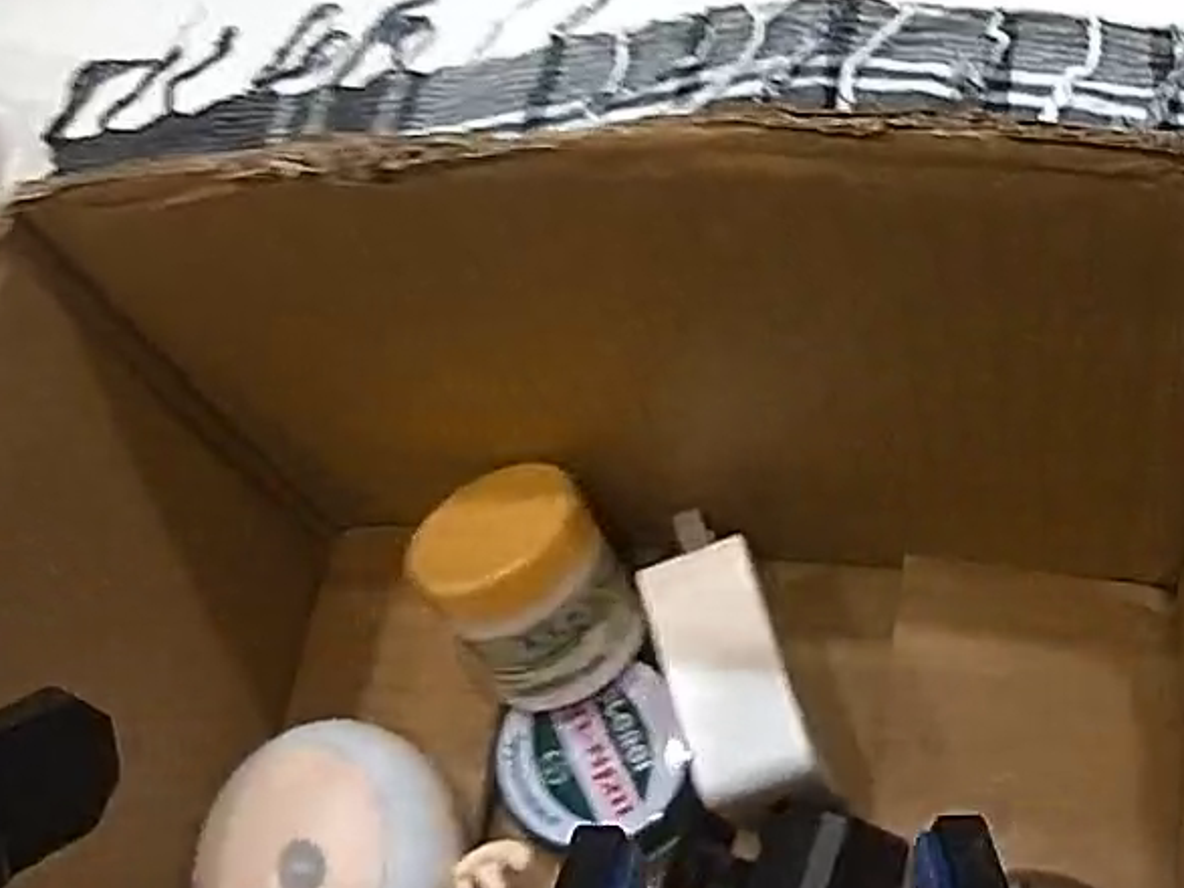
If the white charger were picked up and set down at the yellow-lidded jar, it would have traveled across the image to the left.
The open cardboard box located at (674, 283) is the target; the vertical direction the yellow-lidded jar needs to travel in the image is up.
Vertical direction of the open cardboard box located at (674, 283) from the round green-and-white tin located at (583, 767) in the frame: up
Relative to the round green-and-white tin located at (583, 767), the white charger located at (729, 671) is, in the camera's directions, 3.3 centimetres right, 2.4 centimetres up and 2.5 centimetres back.
